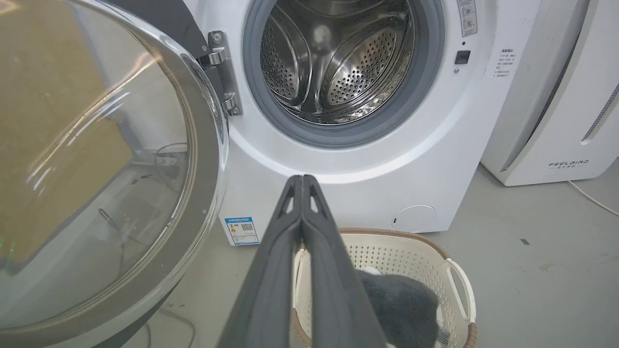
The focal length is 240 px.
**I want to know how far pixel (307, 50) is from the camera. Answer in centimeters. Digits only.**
71.5

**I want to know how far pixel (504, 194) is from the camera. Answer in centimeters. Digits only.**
76.9

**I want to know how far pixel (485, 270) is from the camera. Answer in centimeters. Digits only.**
56.8

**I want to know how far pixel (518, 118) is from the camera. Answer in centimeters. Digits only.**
69.9

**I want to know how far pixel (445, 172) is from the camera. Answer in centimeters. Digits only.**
51.7

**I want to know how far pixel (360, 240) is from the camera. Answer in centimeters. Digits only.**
53.5

